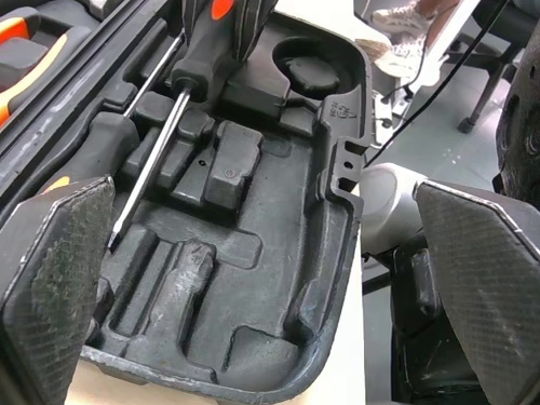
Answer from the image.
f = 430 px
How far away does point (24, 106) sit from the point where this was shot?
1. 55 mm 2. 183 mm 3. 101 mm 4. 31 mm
2
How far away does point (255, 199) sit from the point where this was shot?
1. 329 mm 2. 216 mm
2
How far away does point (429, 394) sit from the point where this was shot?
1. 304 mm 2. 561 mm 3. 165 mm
1
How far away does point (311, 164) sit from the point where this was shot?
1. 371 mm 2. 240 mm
2
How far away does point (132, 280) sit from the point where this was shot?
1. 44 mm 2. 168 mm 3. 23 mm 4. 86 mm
2
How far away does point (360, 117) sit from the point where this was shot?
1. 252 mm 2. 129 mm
1
